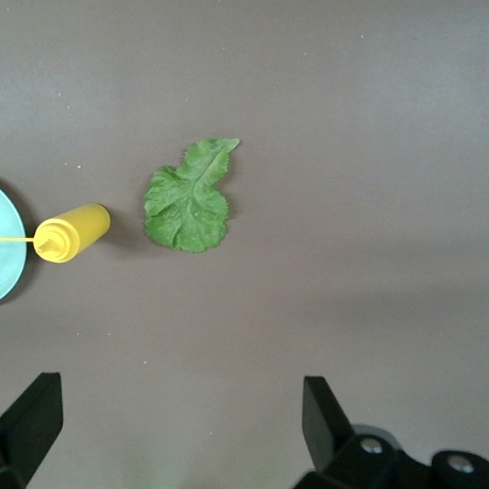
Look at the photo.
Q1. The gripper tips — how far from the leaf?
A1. 0.396 m

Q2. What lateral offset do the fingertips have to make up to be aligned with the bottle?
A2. left 0.132 m

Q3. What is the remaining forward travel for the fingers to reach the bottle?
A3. 0.272 m

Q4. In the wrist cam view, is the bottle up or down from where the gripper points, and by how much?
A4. up 0.032 m

